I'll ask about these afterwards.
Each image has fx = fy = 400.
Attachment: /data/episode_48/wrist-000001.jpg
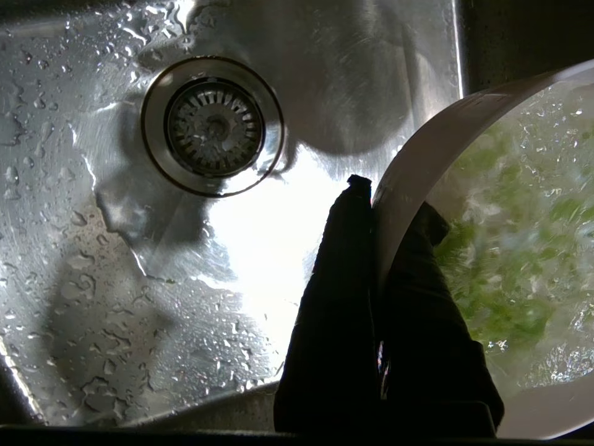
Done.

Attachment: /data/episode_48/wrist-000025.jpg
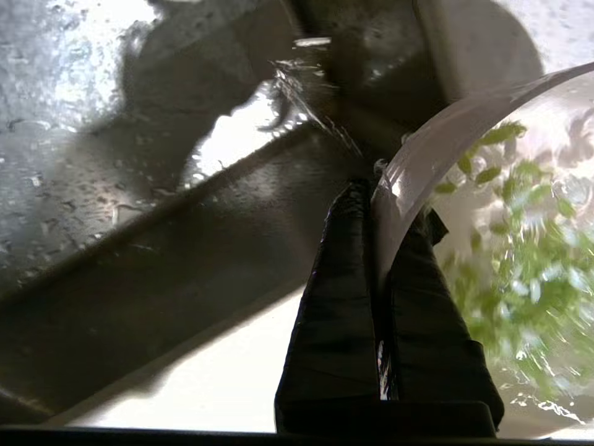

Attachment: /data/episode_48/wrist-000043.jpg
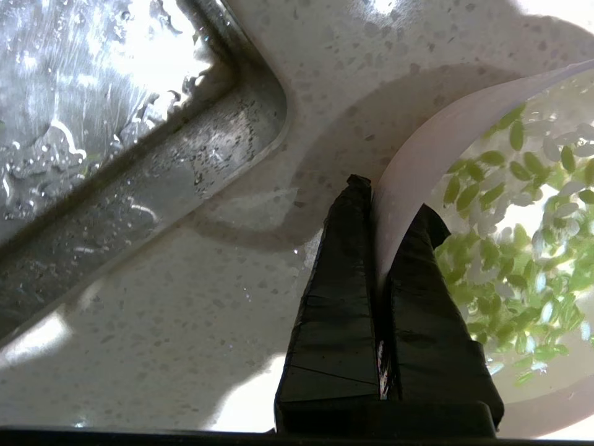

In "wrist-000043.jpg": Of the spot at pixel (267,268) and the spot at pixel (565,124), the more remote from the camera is the spot at pixel (267,268).
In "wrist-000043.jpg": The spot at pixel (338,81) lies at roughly 133 mm from the camera.
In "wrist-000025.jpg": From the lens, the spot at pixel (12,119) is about 355 mm away.
